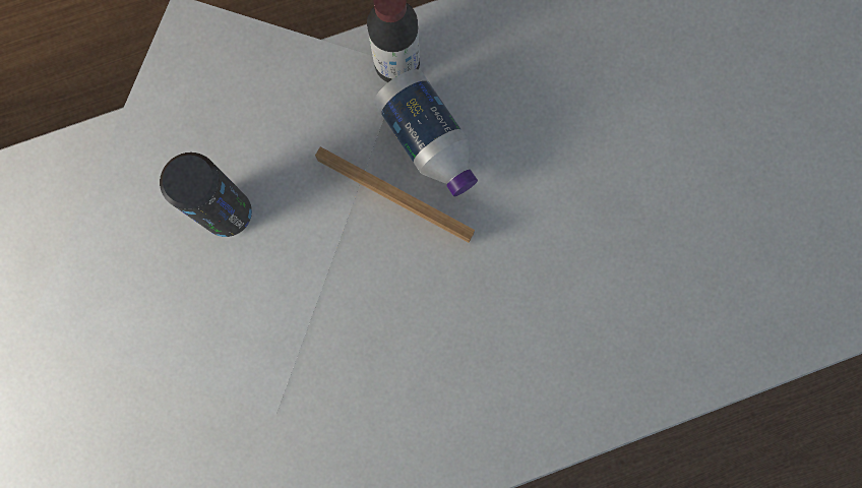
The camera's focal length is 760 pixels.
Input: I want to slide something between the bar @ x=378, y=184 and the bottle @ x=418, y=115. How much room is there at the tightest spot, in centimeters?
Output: 2
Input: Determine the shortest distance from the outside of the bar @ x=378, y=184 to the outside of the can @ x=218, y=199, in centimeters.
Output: 8
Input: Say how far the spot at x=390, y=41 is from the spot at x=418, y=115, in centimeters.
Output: 8
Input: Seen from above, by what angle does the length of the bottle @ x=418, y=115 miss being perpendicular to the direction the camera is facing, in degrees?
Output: 57
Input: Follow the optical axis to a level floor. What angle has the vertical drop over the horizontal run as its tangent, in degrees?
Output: 79
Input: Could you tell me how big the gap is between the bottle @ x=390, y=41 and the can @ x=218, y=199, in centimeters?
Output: 20
